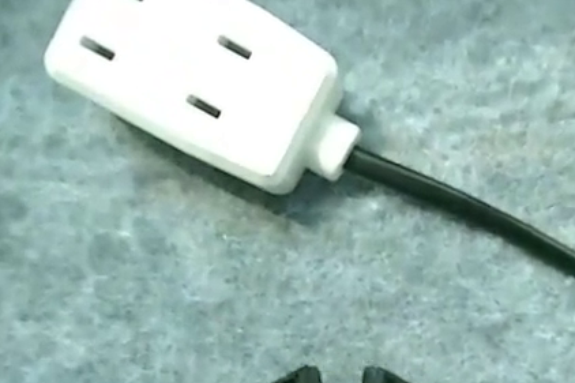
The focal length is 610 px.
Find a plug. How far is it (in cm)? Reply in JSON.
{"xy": [171, 51], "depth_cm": 11.1}
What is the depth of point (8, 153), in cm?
13.6
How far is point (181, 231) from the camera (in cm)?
13.3
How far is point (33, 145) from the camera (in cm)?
13.6
